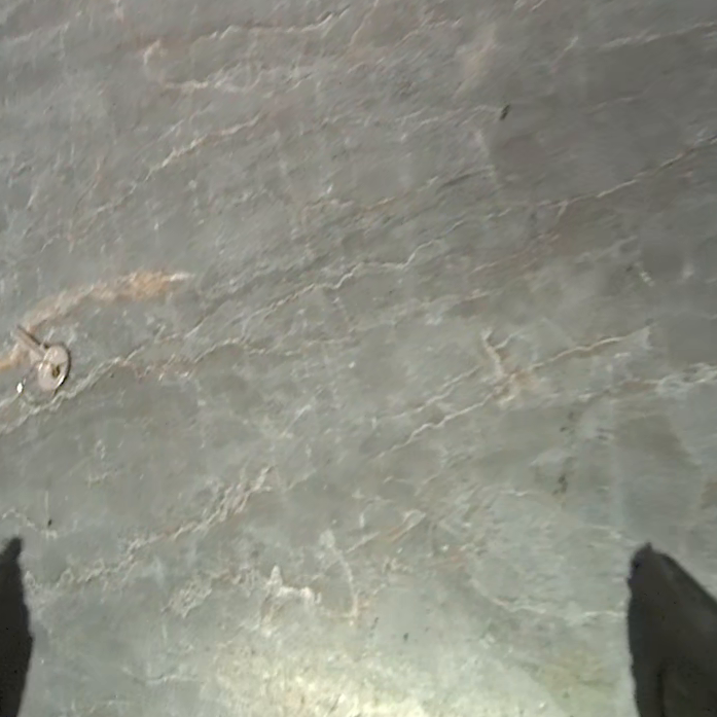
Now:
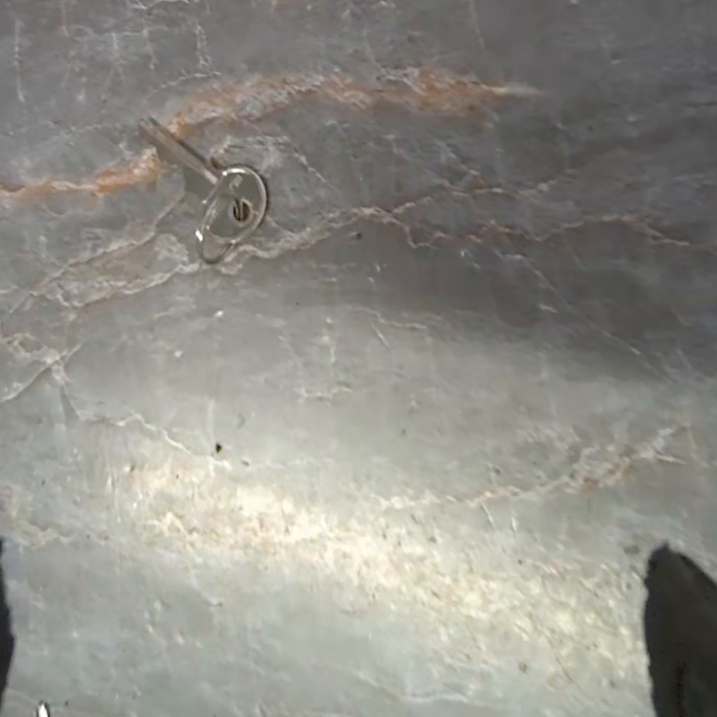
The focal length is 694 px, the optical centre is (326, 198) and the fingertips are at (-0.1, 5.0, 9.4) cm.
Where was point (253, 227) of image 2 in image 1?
[63, 380]
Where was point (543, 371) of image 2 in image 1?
[203, 443]
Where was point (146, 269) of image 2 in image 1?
[16, 415]
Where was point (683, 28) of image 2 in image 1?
[250, 227]
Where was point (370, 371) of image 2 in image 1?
[121, 459]
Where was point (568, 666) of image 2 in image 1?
[229, 642]
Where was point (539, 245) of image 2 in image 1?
[195, 365]
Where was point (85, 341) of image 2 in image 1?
out of view
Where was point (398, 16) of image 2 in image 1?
[125, 246]
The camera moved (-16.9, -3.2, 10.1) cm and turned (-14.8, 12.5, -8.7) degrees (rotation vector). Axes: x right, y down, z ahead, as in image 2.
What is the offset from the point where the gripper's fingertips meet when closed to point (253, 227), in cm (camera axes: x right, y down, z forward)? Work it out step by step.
Same point in image 1: (63, 380)
Lens distortion: small
With the camera's turn undone = (63, 380) rotated by (14.8, -12.5, 8.7) degrees = (-132, 150)
Parallax in x = -132 - 253 = -385 px
Pixels from centre = -132 - 326 = -458 px
Depth = (focal length * move right - pixels from centre * move ahead) / parallax = (694 * (-16.9) - (-458) * 10.1) / (-385) = (-11728.6 - (-4625.8)) / (-385) = -7102.8 / (-385) = 18.4 cm
Right of the camera = (x - centre x) * depth / focal length = (253 - 326) * 18.4 / 694 = -1.9 cm
Down from the camera = (y - centre y) * depth / focal length = (227 - 198) * 18.4 / 694 = 0.8 cm
From the fingertips = (right, down, depth) - fingertips = (-1.9, 0.8, 18.4) - (-0.1, 5.0, 9.4) = (-1.8, -4.2, 9.0) cm
Would closing now pinch that exact spot? no
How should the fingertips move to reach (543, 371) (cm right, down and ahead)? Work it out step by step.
Same point in image 1: (203, 443)
Lens distortion: small
With the camera's turn undone = (203, 443) rotated by (14.8, -12.5, 8.7) degrees = (25, 231)
Parallax in x = 25 - 543 = -518 px
Pixels from centre = 25 - 326 = -301 px
Depth = (focal length * move right - pixels from centre * move ahead) / parallax = (694 * (-16.9) - (-301) * 10.1) / (-518) = (-11728.6 - (-3040.1)) / (-518) = -8688.5 / (-518) = 16.8 cm
Right of the camera: about 5.2 cm
Down from the camera: about 3.9 cm
From the fingertips = (right, down, depth) - fingertips = (5.2, 3.9, 16.8) - (-0.1, 5.0, 9.4) = (5.3, -1.1, 7.4) cm
Would closing now pinch that exact spot? no
